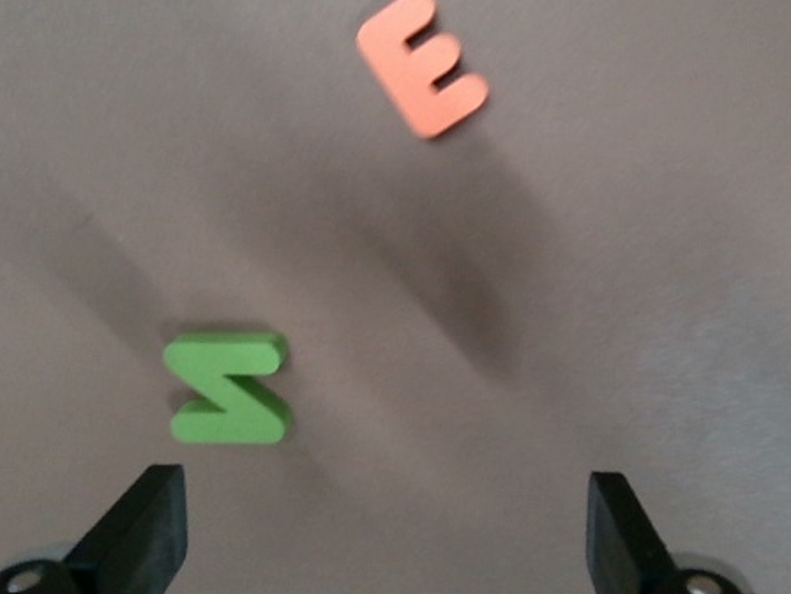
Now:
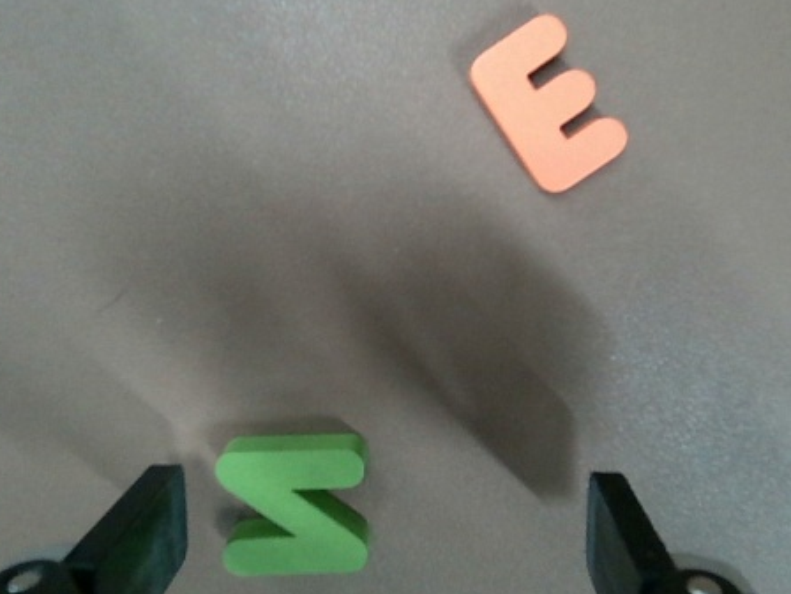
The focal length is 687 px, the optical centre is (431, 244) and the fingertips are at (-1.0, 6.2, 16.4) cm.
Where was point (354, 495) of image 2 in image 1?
[274, 379]
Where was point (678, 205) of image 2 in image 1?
[539, 149]
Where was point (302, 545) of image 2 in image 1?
[232, 419]
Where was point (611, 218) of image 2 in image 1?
[482, 158]
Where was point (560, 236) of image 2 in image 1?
[439, 172]
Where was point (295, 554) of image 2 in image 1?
[227, 426]
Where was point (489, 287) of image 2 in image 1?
[384, 214]
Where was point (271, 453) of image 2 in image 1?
[206, 344]
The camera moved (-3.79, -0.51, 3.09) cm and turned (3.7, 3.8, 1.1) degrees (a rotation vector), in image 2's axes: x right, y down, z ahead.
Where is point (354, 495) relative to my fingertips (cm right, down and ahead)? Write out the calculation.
In image 1: (274, 379)
Lens distortion: small
With the camera's turn undone = (274, 379) rotated by (-3.7, -3.8, -1.1) degrees = (226, 432)
Shift in x = 226 - 354 = -128 px
Pixels from centre = 226 - 431 = -205 px
Depth = (focal length * move right - pixels from centre * move ahead) / shift = (687 * (-3.79) - (-205) * 3.09) / (-128) = (-2603.73 - (-633.45)) / (-128) = -1970.28 / (-128) = 15.4 cm
Right of the camera = (x - centre x) * depth / focal length = (354 - 431) * 15.4 / 687 = -1.7 cm
Down from the camera = (y - centre y) * depth / focal length = (495 - 244) * 15.4 / 687 = 5.6 cm
Offset = (right, down, depth) - fingertips = (-1.7, 5.6, 15.4) - (-1.0, 6.2, 16.4) = (-0.7, -0.6, -1.0) cm
Between the fingers? yes
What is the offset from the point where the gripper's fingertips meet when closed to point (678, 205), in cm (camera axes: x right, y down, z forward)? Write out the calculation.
In image 1: (539, 149)
Lens distortion: small
With the camera's turn undone = (539, 149) rotated by (-3.7, -3.8, -1.1) degrees = (491, 193)
Shift in x = 491 - 678 = -187 px
Pixels from centre = 491 - 431 = 60 px
Depth = (focal length * move right - pixels from centre * move ahead) / shift = (687 * (-3.79) - 60 * 3.09) / (-187) = (-2603.73 - 185.4) / (-187) = -2789.13 / (-187) = 14.9 cm
Right of the camera = (x - centre x) * depth / focal length = (678 - 431) * 14.9 / 687 = 5.4 cm
Down from the camera = (y - centre y) * depth / focal length = (205 - 244) * 14.9 / 687 = -0.8 cm
Offset = (right, down, depth) - fingertips = (5.4, -0.8, 14.9) - (-1.0, 6.2, 16.4) = (6.4, -7.0, -1.5) cm
Between the fingers? no
